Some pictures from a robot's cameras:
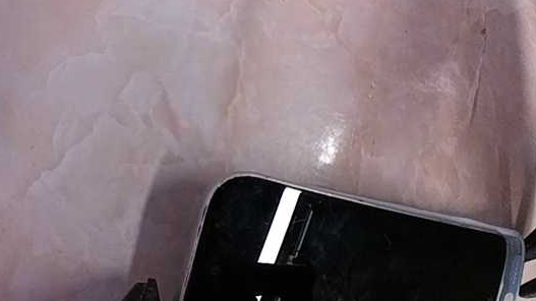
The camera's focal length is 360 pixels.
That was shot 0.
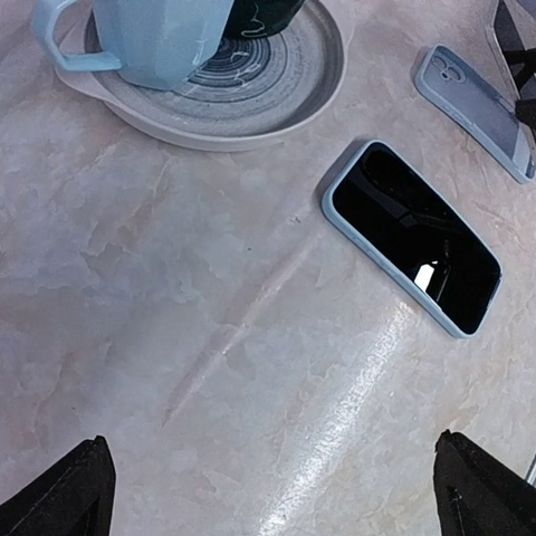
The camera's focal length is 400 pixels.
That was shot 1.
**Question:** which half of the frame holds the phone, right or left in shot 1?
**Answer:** right

